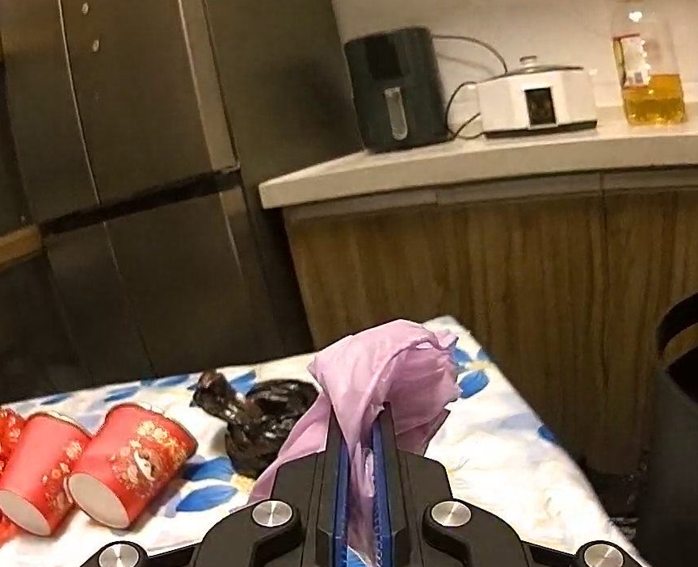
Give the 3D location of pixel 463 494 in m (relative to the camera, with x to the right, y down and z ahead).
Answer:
(0.072, 0.133, 0.284)

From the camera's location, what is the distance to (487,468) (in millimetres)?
307

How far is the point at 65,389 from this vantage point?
131.3 centimetres

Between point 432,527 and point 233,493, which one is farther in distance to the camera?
point 233,493

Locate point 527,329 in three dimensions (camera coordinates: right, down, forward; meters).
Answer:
(0.327, 0.083, 0.860)

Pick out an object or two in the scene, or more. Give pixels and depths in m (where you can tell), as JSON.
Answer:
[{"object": "crumpled purple bag", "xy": [389, 375]}, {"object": "black bag", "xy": [256, 419], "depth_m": 0.332}, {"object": "wooden counter", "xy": [527, 149], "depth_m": 0.741}, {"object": "dark fridge", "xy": [155, 108], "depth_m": 0.854}]

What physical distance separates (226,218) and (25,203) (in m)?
0.840

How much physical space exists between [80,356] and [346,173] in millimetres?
961

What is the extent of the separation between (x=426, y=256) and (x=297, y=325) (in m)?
0.328

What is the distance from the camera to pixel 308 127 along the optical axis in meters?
1.148

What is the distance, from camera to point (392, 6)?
49.30 inches

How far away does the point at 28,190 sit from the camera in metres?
1.131

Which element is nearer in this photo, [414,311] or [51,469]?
[51,469]

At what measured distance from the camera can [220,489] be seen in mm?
316

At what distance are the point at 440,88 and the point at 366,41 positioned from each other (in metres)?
0.220

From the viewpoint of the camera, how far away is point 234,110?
905 mm

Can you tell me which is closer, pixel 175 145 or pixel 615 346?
pixel 615 346

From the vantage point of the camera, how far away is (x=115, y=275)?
106.5cm
